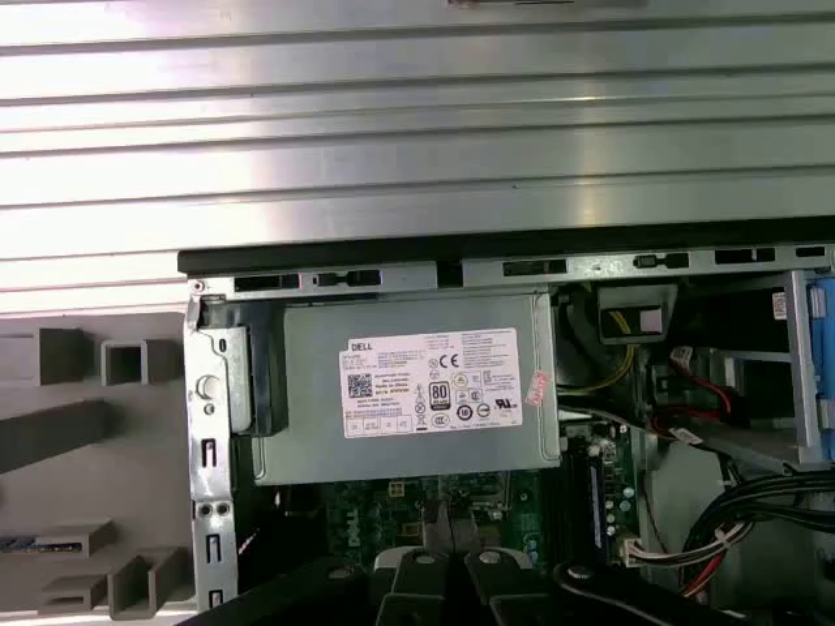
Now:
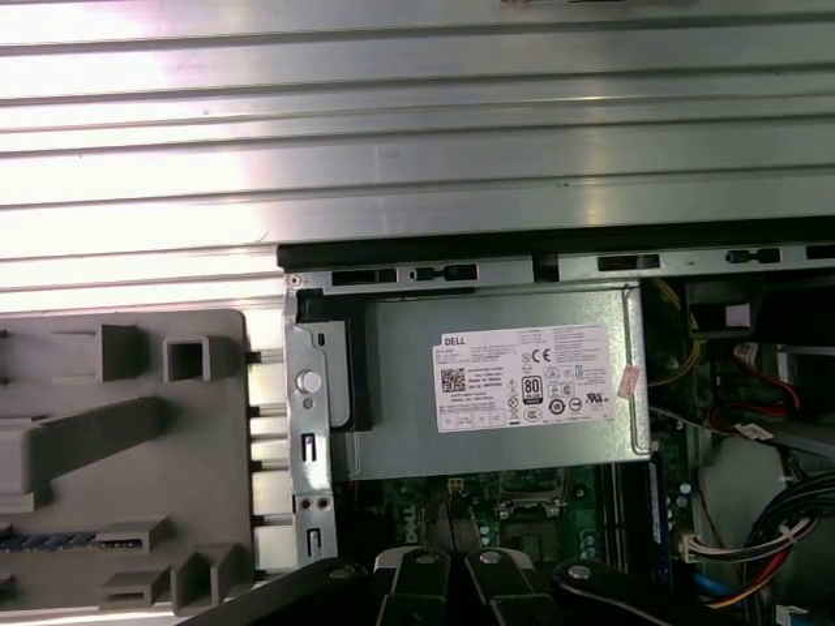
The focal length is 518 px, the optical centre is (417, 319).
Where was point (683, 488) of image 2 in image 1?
[626, 492]
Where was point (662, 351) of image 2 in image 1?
[606, 354]
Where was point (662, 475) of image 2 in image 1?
[601, 479]
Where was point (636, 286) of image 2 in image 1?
[545, 291]
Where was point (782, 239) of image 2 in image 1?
[692, 243]
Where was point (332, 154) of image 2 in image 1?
[278, 157]
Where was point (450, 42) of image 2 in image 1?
[398, 44]
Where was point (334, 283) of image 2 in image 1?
[237, 289]
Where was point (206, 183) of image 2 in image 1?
[153, 186]
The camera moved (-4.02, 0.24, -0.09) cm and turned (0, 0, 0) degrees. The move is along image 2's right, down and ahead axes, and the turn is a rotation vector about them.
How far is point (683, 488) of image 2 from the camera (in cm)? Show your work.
In image 1: (626, 492)
Lens distortion: small
Without the rotation = (626, 492) rotated by (0, 0, 0) degrees = (626, 492)
Parallax in x = 626 - 683 = -57 px
Pixels from centre = 626 - 417 = 209 px
Depth = (focal length * move right - pixels from centre * move ahead) / parallax = (518 * (-4.02) - 209 * (-0.09)) / (-57) = (-2082.36 - (-18.81)) / (-57) = -2063.55 / (-57) = 36.2 cm
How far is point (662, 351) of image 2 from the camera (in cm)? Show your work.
In image 1: (606, 354)
Lens distortion: small
Without the rotation = (606, 354) rotated by (0, 0, 0) degrees = (606, 354)
Parallax in x = 606 - 662 = -56 px
Pixels from centre = 606 - 417 = 189 px
Depth = (focal length * move right - pixels from centre * move ahead) / parallax = (518 * (-4.02) - 189 * (-0.09)) / (-56) = (-2082.36 - (-17.01)) / (-56) = -2065.35 / (-56) = 36.9 cm
